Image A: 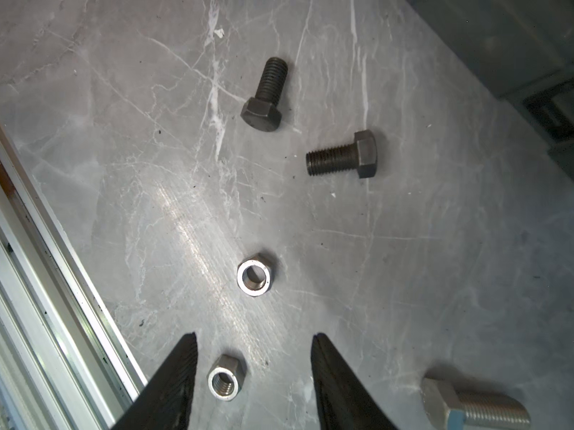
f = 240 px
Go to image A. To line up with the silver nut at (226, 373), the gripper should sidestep left.
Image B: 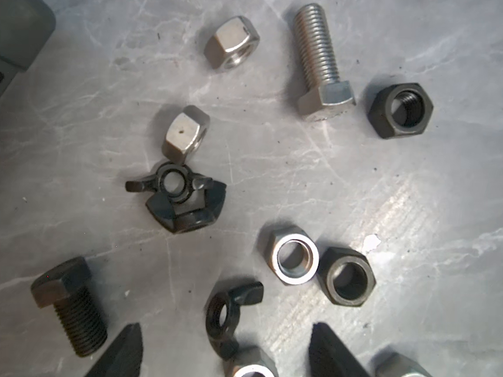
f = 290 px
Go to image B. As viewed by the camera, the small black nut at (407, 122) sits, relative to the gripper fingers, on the right.
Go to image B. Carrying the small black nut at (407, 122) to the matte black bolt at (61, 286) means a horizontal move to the left in the frame.
